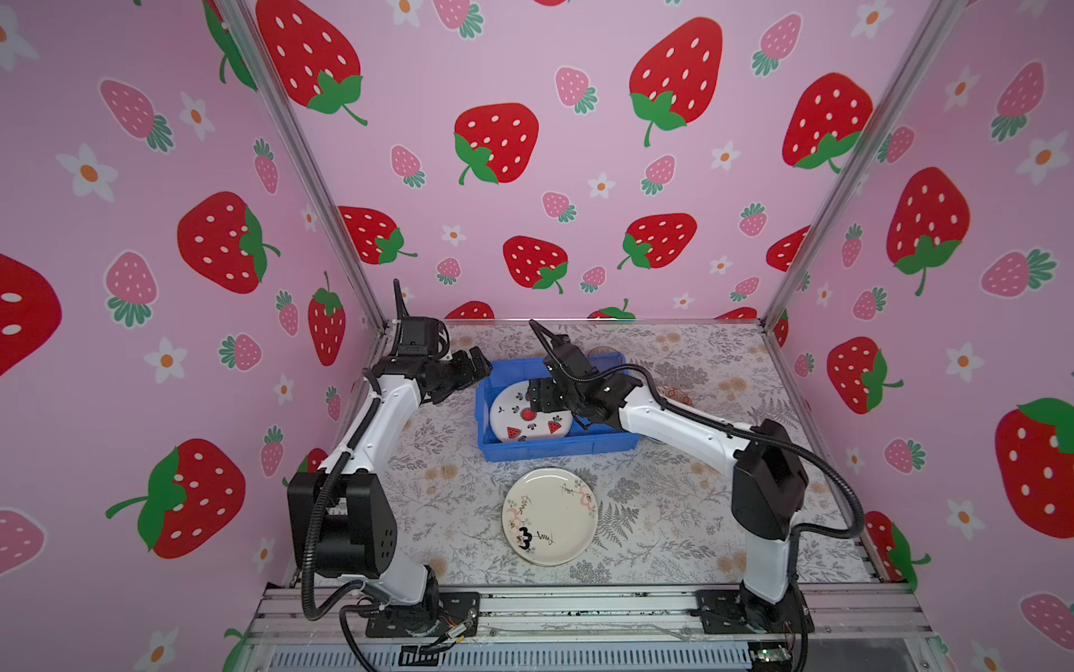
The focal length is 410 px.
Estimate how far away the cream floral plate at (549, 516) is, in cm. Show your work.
True span ≈ 19.8 cm
Opposite edges: (515, 482), (583, 550)
Apparent span = sqrt((583 - 515)^2 + (550 - 482)^2) = 96 px
Distance from the camera = focal length * true span / apparent span = 410 * 19.8 / 96 = 84.6 cm
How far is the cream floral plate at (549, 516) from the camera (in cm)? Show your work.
True span ≈ 19.8 cm
Opposite edges: (515, 551), (583, 482)
Apparent span = sqrt((583 - 515)^2 + (551 - 482)^2) = 97 px
Distance from the camera = focal length * true span / apparent span = 410 * 19.8 / 97 = 83.7 cm
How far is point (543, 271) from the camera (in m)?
1.143
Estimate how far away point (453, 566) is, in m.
0.817
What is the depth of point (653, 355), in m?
1.166
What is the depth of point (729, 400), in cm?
106.8
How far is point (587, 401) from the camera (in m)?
0.667
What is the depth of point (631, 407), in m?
0.596
